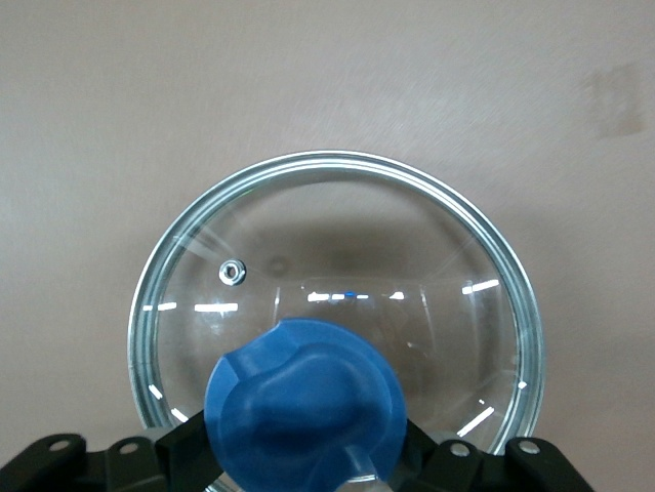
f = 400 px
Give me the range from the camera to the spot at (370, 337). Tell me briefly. Somewhere near 0.184 metres.
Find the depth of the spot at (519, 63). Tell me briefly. Roughly 0.172 metres from the viewpoint.
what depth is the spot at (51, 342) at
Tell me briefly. Close to 0.214 metres.
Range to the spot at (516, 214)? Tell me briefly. Maybe 0.181 metres.
